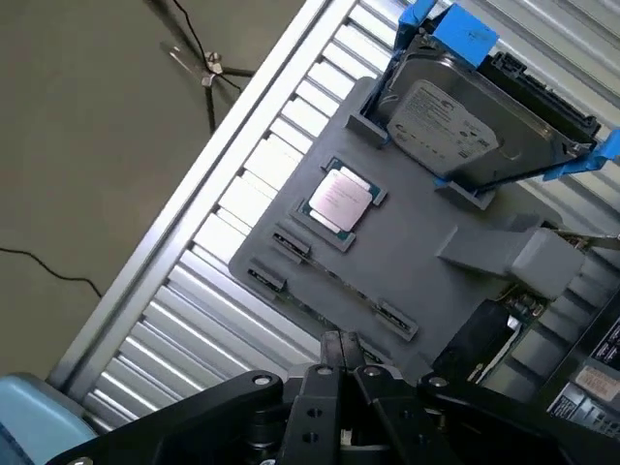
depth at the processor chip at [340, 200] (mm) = 314
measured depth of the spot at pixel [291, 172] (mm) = 336
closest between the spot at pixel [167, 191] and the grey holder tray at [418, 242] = grey holder tray at [418, 242]
